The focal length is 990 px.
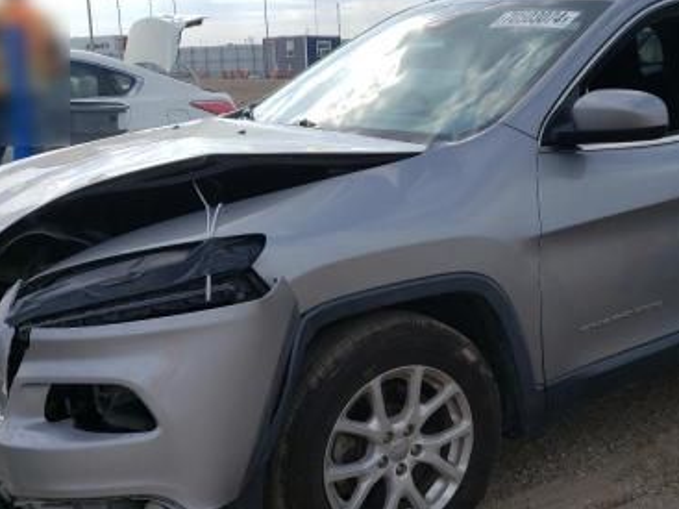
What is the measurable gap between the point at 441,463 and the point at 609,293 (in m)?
0.84

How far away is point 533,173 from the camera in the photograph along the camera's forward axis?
3.13 metres

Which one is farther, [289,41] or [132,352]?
[289,41]

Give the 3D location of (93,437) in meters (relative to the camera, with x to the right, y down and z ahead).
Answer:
(-0.61, 0.46, 2.53)

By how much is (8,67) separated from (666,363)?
14.3 feet

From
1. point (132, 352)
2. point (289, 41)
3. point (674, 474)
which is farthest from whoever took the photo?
point (289, 41)

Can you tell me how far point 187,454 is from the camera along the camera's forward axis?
8.33 ft

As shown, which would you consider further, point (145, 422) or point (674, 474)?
point (674, 474)

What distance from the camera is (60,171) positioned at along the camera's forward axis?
3267 mm

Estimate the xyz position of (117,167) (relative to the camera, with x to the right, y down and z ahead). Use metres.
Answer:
(-0.65, -0.25, 2.99)

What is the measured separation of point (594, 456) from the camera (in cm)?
377

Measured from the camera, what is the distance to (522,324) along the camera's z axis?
122 inches

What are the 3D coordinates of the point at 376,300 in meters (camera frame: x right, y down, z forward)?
(0.11, 0.13, 2.80)

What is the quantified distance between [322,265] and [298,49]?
217 ft

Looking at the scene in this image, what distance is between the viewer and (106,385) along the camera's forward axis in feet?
8.43

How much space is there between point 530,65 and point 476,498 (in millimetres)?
1463

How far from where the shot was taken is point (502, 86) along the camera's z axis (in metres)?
3.34

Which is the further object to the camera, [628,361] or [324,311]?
[628,361]

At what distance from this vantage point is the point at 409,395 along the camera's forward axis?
2.92m

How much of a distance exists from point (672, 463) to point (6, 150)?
4361 mm

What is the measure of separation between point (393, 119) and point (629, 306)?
1049 millimetres

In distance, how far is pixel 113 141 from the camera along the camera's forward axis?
3764 millimetres

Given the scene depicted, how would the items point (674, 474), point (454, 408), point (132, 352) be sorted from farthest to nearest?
1. point (674, 474)
2. point (454, 408)
3. point (132, 352)
